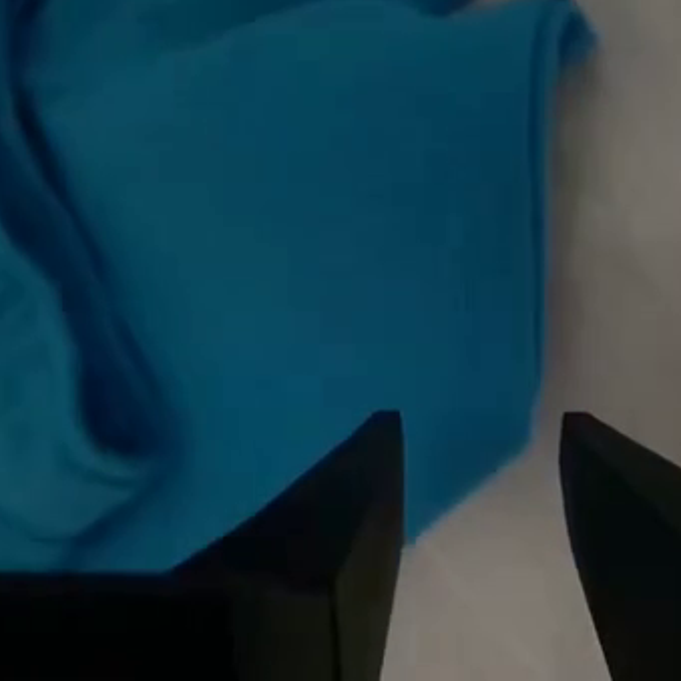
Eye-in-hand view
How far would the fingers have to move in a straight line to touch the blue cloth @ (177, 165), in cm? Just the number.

10.9

